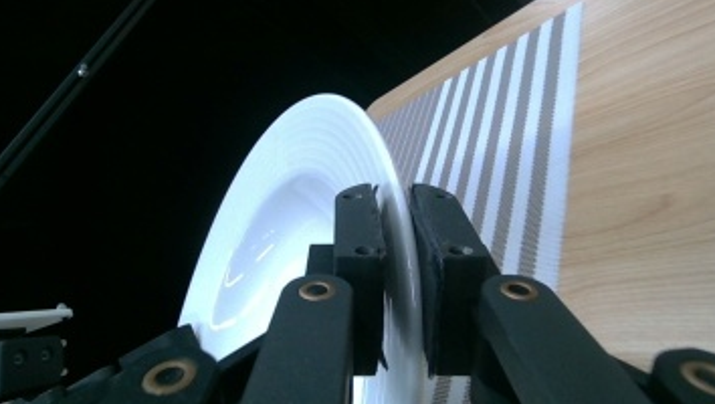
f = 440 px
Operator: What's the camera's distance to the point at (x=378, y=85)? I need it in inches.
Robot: 57 in
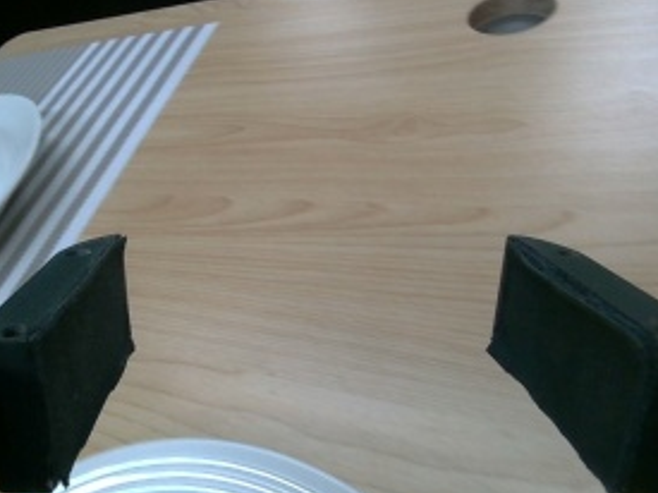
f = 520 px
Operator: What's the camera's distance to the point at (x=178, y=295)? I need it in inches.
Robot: 10 in
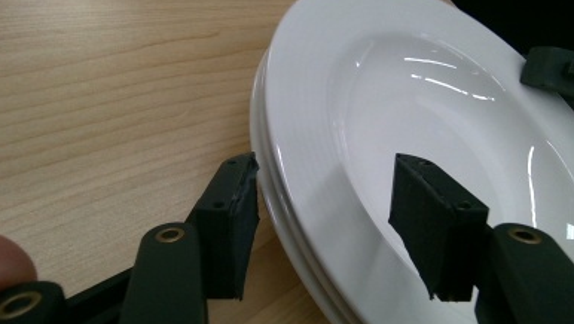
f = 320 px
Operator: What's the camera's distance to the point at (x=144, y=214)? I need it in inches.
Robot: 5 in
